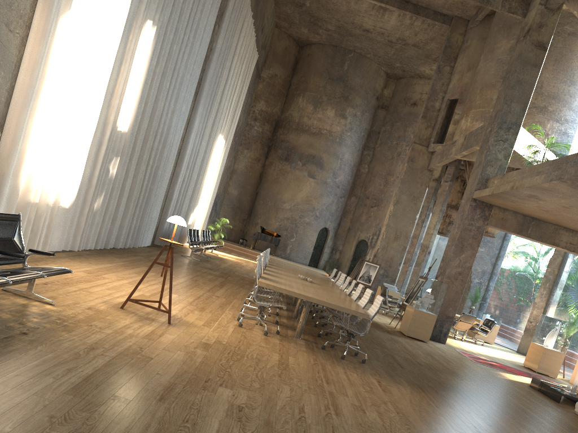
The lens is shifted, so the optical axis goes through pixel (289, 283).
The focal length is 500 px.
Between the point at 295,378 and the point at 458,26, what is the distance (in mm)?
18792

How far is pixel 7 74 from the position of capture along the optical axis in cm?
580

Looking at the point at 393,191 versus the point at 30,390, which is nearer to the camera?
the point at 30,390

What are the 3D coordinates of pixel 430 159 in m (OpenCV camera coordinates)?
(5.59, -4.87, 19.53)

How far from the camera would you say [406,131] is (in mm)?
26193

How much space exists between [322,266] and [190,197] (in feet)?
38.9

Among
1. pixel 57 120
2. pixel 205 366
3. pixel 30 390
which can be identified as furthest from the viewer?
pixel 57 120

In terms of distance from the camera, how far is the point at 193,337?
18.9ft

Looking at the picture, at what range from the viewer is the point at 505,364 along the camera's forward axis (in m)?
13.0

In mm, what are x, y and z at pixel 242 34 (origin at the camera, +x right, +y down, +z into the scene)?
(-1593, -8646, 17178)

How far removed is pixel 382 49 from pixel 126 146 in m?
18.6

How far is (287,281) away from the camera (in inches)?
319

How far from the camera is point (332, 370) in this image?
20.6 feet

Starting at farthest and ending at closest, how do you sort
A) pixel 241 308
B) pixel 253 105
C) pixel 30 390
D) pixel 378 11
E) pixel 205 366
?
pixel 253 105 > pixel 378 11 > pixel 241 308 > pixel 205 366 > pixel 30 390

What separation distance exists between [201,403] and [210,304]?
4484mm

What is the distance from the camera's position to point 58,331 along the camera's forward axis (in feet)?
14.7

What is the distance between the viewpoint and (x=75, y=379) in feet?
11.7

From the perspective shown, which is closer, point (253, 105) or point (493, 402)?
point (493, 402)

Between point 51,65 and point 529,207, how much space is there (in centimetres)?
1033

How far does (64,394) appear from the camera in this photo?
10.7 ft

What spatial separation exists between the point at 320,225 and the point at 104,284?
20138mm

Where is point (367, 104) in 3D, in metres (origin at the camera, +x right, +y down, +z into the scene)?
(4.19, -9.55, 26.37)

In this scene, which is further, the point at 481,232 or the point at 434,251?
the point at 434,251
